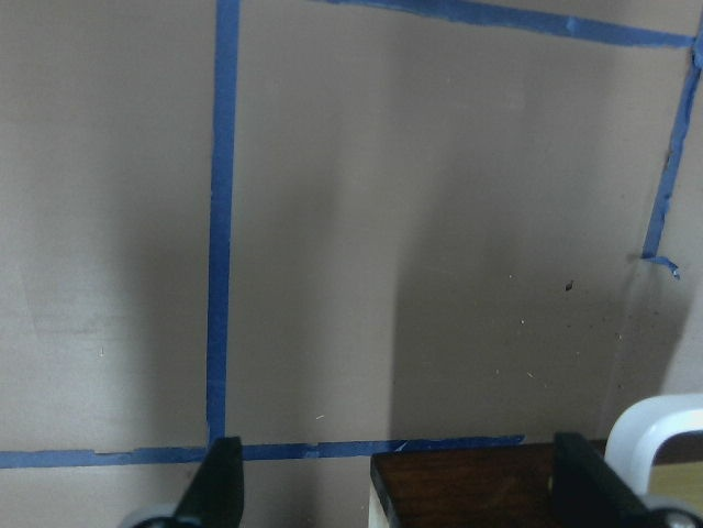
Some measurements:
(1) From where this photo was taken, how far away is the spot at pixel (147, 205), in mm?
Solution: 241 mm.
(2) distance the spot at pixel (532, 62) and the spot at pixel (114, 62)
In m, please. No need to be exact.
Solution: 0.20 m.
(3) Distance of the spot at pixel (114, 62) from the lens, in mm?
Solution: 223 mm.
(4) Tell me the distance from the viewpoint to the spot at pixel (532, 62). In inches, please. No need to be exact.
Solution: 10 in.
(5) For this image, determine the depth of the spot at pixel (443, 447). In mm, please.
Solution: 308 mm.
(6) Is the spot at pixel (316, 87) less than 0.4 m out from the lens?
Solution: Yes.
